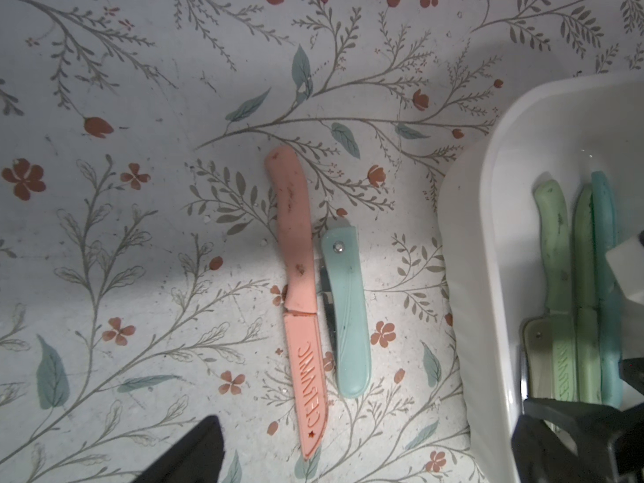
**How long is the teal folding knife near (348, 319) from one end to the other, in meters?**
0.098

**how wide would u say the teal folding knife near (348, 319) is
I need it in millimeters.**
25

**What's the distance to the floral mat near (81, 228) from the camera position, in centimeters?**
14.7

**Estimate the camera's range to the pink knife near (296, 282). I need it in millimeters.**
165

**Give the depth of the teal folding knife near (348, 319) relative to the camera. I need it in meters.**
0.173

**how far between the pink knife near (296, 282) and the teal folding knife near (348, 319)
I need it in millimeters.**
36

